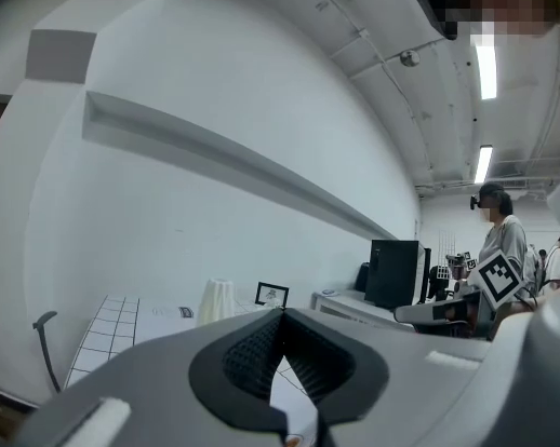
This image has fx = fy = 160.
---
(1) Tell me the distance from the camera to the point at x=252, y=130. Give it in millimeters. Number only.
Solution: 729
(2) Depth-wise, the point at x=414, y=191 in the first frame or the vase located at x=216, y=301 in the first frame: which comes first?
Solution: vase located at x=216, y=301 in the first frame
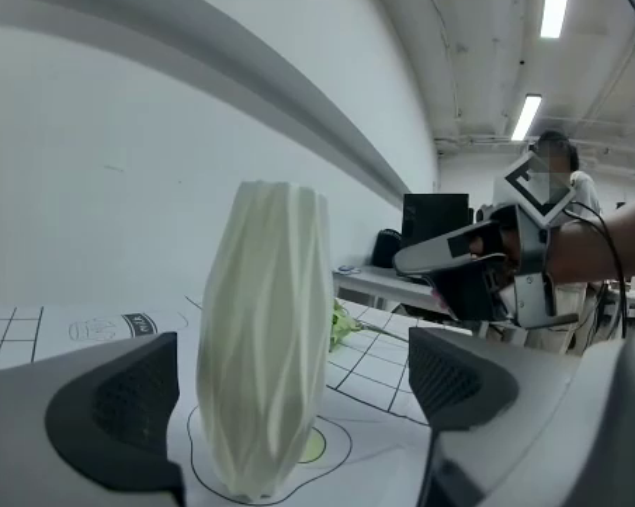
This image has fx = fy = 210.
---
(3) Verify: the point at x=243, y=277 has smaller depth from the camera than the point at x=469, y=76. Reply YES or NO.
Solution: YES
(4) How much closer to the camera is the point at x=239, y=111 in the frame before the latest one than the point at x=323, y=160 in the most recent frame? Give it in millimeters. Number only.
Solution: 296
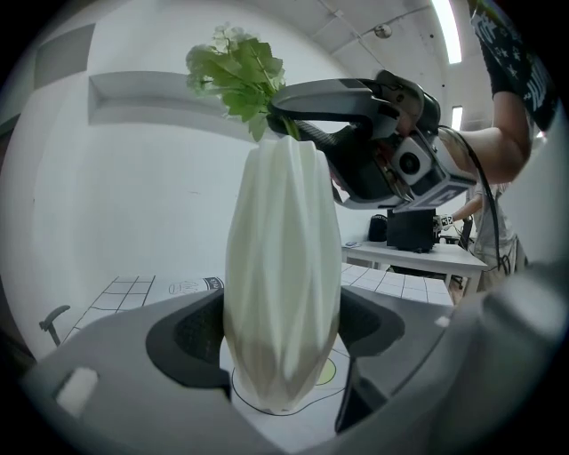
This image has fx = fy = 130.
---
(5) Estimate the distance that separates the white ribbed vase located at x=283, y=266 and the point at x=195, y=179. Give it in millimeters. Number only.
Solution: 558
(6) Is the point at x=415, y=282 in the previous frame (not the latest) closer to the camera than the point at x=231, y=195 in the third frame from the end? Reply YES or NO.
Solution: NO
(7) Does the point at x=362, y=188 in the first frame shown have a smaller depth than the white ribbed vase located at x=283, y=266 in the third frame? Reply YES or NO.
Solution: NO
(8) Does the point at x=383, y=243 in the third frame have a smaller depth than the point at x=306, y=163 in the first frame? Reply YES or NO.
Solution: NO
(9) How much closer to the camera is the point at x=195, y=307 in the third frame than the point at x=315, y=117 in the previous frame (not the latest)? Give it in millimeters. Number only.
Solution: 777
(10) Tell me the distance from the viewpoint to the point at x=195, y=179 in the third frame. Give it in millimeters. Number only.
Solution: 461
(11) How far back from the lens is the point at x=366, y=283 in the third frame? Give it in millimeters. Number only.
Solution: 325
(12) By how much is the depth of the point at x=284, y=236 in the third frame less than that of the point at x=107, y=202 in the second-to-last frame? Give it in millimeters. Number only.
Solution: 270
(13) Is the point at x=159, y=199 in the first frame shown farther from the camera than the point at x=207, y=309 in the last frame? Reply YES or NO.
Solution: YES
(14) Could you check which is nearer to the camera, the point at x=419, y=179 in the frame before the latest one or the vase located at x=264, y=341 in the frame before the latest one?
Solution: vase located at x=264, y=341 in the frame before the latest one
